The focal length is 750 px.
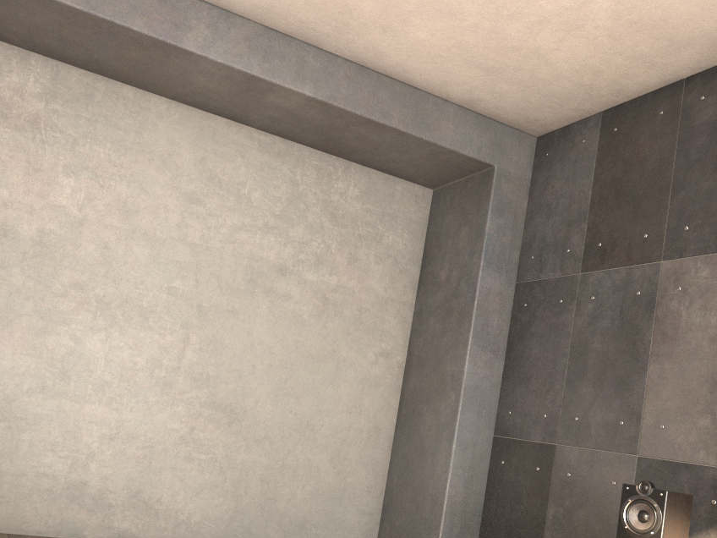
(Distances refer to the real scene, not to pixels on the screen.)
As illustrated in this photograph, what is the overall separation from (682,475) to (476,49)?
246cm

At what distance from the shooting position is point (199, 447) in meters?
4.62

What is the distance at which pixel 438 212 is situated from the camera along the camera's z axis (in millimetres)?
5517

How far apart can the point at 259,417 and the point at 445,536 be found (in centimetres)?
141

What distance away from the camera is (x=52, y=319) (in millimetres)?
4322

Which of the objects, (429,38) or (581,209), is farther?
(581,209)

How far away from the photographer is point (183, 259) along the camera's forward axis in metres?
4.73

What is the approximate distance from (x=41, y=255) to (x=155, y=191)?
79 cm

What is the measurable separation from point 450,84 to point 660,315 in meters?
1.86

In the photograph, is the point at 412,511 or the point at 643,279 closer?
the point at 643,279

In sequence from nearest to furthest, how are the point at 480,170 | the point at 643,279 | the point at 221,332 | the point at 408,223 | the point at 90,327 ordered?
the point at 643,279 < the point at 90,327 < the point at 221,332 < the point at 480,170 < the point at 408,223

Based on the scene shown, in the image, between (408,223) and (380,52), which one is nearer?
(380,52)

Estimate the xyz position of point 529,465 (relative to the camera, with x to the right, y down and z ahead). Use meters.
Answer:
(1.03, 1.18, 4.41)

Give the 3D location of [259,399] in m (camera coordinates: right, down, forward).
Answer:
(-0.65, 0.86, 4.85)

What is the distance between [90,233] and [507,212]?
2.65 meters

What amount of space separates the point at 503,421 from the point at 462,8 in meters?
2.45

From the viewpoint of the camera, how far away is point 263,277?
16.3 ft

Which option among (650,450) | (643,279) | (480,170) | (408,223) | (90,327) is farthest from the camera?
(408,223)

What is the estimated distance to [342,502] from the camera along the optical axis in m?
5.04

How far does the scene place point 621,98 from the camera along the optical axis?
177 inches

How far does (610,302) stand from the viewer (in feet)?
13.8

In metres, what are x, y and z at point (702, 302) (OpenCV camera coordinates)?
(1.67, 0.17, 3.67)

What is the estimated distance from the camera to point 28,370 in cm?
422
